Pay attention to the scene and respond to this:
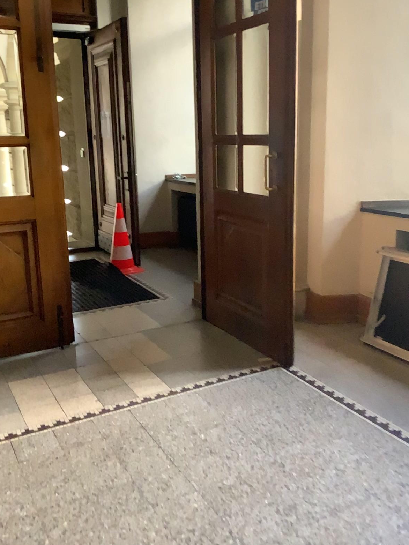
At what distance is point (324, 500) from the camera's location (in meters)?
2.26

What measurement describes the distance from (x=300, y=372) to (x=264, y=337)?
0.37 m

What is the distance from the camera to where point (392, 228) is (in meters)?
3.91

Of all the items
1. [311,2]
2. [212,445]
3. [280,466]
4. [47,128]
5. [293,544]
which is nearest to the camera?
[293,544]

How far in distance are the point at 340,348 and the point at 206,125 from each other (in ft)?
6.20

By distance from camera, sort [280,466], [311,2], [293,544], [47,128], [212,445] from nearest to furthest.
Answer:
[293,544]
[280,466]
[212,445]
[47,128]
[311,2]

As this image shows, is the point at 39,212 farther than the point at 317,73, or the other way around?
the point at 317,73

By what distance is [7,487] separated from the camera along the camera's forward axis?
7.86 feet

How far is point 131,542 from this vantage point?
2.06m

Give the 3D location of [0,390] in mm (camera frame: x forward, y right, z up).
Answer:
(3284, -1180, -679)

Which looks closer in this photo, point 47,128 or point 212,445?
point 212,445

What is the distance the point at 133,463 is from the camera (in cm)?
253

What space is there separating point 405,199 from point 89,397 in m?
2.68

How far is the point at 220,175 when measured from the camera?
416 centimetres

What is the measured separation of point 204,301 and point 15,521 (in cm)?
239

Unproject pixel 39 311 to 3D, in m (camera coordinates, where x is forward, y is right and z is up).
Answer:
(3.84, -1.12, -0.27)

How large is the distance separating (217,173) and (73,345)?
1.63 m

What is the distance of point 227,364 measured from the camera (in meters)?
3.58

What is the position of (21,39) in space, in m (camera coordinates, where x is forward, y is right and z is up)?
(3.40, -1.13, 1.44)

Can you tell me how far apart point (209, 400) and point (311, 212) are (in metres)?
1.86

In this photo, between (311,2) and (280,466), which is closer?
(280,466)

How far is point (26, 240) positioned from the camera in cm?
368

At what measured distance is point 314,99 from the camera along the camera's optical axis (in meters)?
4.05
